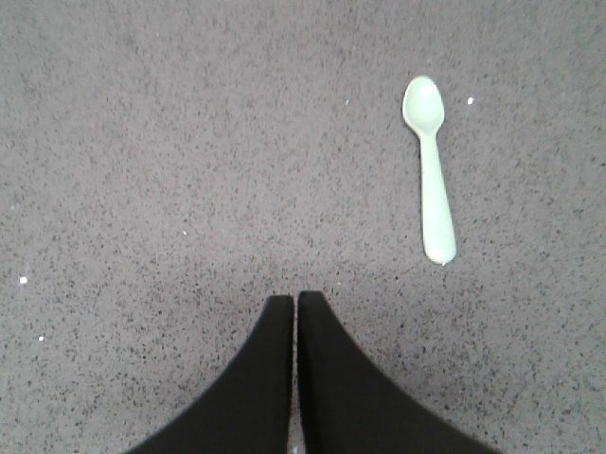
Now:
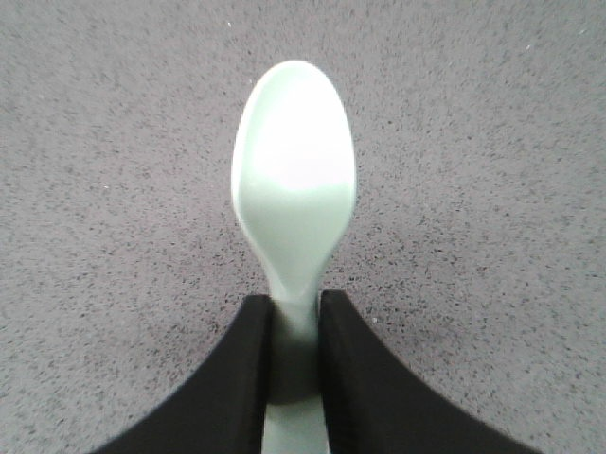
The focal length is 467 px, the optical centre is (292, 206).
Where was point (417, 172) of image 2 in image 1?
[512, 121]
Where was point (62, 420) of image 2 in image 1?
[162, 310]
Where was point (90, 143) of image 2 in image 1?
[199, 74]
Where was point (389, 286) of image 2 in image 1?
[484, 220]
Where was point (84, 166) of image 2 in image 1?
[193, 94]
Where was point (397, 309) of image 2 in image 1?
[491, 242]
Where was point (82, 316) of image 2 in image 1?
[186, 221]
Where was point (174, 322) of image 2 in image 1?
[272, 234]
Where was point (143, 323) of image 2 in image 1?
[243, 233]
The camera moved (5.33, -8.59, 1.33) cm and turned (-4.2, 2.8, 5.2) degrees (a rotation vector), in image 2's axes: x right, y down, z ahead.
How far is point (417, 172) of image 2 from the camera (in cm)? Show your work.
In image 1: (512, 121)
Lens distortion: small
With the camera's turn undone = (512, 121) rotated by (4.2, -2.8, -5.2) degrees = (478, 69)
Parallax in y = 69 - 172 = -103 px
Pixels from centre = 69 - 206 = -137 px
Depth = (focal length · move down - pixels from centre · move ahead) / parallax = (467 · (-8.59) - (-137) · 1.33) / (-103) = (-4011.53 - (-182.21)) / (-103) = -3829.32 / (-103) = 37.2 cm
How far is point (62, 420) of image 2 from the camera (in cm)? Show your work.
In image 1: (162, 310)
Lens distortion: small
With the camera's turn undone = (162, 310) rotated by (4.2, -2.8, -5.2) degrees = (148, 288)
Parallax in y = 288 - 420 = -132 px
Pixels from centre = 288 - 206 = 82 px
Depth = (focal length · move down - pixels from centre · move ahead) / parallax = (467 · (-8.59) - 82 · 1.33) / (-132) = (-4011.53 - 109.06) / (-132) = -4120.59 / (-132) = 31.2 cm
